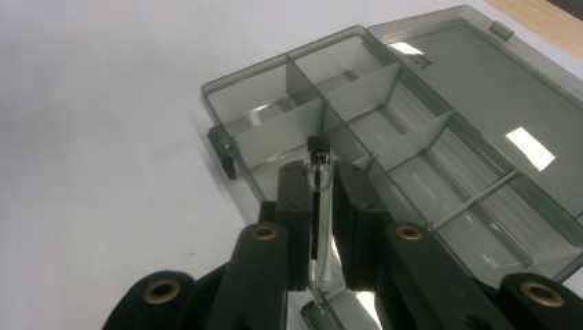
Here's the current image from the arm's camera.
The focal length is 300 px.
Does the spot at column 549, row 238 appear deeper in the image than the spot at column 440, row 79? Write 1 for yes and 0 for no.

0

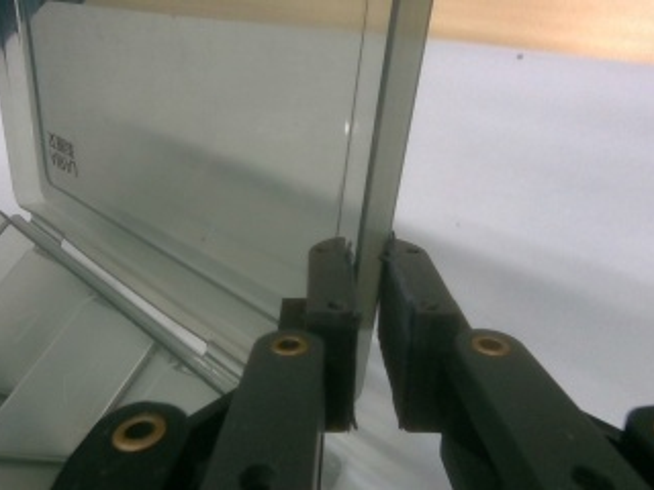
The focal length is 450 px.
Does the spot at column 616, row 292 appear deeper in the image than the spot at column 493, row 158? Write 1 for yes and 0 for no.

0

